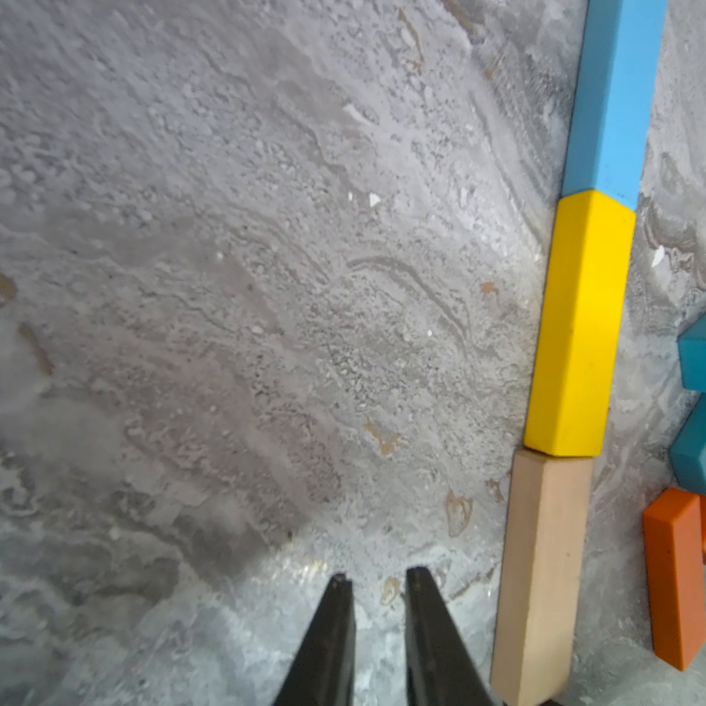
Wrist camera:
### In this image, is the tan wood block less than 60 millimetres from the tips of the fingers?
No.

